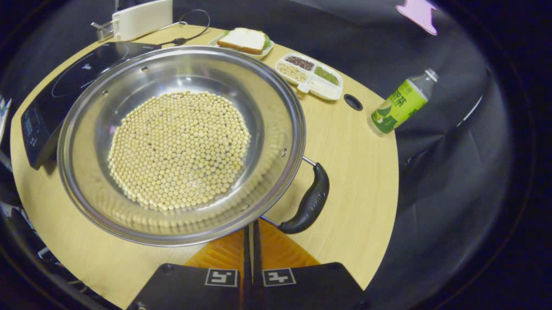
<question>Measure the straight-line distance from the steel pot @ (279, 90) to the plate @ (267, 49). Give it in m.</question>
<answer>~0.287 m.</answer>
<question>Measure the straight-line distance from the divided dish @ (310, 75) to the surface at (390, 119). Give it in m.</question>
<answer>~0.205 m.</answer>
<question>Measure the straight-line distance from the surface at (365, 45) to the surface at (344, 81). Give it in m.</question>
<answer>~0.216 m.</answer>
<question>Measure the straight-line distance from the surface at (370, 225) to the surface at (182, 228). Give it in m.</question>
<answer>~0.265 m.</answer>
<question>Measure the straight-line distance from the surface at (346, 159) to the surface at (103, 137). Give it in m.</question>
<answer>~0.366 m.</answer>
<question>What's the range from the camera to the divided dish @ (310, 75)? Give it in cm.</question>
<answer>~35.3 cm.</answer>
